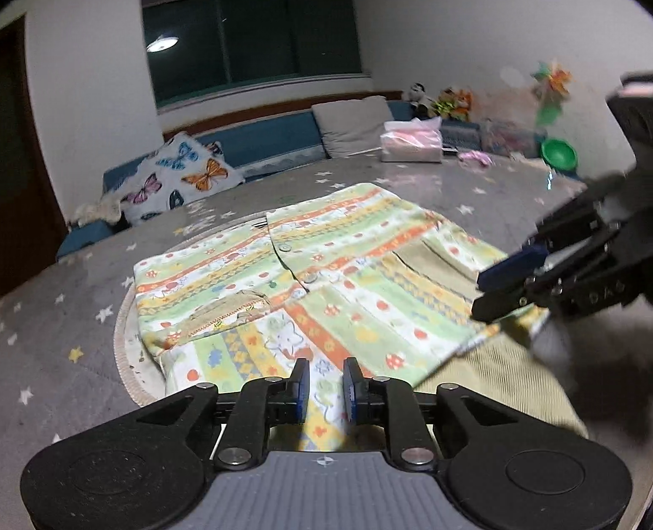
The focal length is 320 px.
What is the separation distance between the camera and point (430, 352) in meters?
0.169

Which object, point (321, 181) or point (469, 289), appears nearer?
point (469, 289)

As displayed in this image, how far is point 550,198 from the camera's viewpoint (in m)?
0.385

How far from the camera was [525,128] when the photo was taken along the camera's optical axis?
1542 millimetres

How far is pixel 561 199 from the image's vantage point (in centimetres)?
38.0

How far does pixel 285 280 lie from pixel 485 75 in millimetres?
2301

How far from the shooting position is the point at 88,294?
313mm

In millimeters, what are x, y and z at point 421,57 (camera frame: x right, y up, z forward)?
(779, 1742, 2106)

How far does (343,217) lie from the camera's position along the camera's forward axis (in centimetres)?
37.8

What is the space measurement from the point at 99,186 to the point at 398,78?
251.1cm

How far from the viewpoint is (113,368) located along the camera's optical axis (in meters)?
0.202

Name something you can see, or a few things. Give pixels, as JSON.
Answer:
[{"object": "striped patterned garment", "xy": [307, 281]}]

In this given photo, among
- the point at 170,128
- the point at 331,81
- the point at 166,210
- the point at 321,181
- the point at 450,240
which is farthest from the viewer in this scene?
the point at 331,81

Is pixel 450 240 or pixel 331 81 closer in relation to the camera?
pixel 450 240

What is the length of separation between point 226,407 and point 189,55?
2.792 m

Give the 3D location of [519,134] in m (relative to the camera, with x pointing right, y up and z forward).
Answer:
(1.161, 0.819, 1.520)

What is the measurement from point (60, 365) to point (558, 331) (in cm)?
42.5

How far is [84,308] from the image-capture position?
285 millimetres
